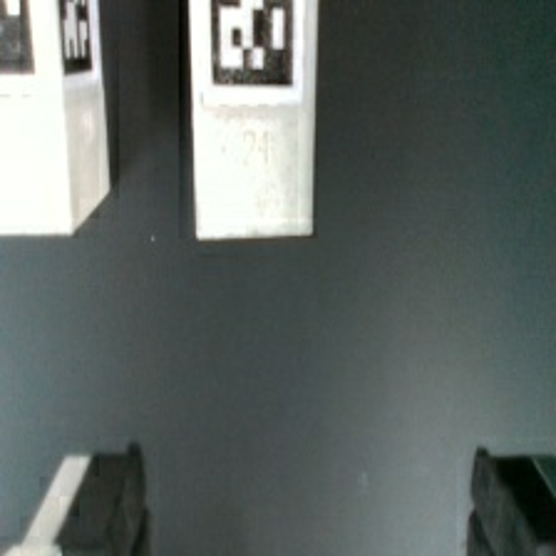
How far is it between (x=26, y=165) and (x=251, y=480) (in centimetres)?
9.7

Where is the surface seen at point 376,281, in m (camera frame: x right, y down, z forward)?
(0.034, 0.002, 0.144)

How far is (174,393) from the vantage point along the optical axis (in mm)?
143

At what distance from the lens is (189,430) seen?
0.15 m

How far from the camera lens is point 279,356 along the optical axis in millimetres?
145

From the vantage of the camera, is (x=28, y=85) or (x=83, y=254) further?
(x=83, y=254)

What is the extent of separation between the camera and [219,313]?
13.9cm

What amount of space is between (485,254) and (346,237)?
53mm

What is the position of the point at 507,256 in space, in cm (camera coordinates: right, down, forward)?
(8.5, -0.4, 14.8)

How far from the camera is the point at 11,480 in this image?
14.2cm

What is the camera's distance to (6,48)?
0.09 metres

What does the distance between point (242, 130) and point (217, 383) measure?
6.5cm

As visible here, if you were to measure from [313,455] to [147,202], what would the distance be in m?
0.08

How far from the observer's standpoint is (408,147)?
13.6cm

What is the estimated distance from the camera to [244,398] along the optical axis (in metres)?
0.15

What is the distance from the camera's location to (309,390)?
0.488ft

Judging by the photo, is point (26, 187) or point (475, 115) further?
point (475, 115)

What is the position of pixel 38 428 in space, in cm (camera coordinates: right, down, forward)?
(-8.6, 3.1, 14.0)

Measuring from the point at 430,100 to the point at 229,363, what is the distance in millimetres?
87

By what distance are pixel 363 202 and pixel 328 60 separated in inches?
1.18
